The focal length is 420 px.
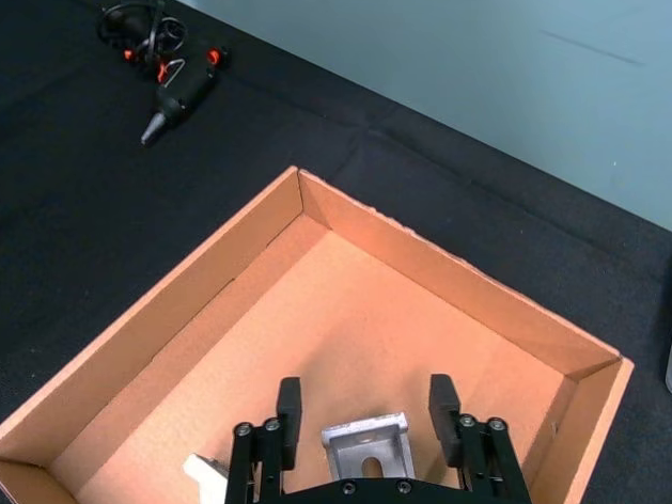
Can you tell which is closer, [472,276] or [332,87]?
[472,276]

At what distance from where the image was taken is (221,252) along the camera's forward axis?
0.760 ft

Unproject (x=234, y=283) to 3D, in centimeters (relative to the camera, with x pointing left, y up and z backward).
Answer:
(6.1, -1.9, -25.2)

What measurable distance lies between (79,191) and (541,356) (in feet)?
1.036

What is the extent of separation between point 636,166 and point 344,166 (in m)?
0.427

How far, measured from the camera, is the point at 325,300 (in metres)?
0.246

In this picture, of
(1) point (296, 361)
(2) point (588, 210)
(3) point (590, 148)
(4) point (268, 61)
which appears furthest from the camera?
(3) point (590, 148)

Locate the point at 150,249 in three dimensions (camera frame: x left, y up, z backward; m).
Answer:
(0.119, 0.002, -0.268)

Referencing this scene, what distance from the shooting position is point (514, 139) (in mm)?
609

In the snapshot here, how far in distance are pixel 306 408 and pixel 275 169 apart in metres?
0.170

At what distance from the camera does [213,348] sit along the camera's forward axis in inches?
9.04

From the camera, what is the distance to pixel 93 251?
267mm

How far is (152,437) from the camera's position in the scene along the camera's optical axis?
0.673ft

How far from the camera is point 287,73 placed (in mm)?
365

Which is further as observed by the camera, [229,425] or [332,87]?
[332,87]

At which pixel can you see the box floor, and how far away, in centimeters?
(314, 314), 24.1 centimeters

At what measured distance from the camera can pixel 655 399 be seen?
0.217 metres

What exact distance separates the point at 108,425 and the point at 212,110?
0.242 m
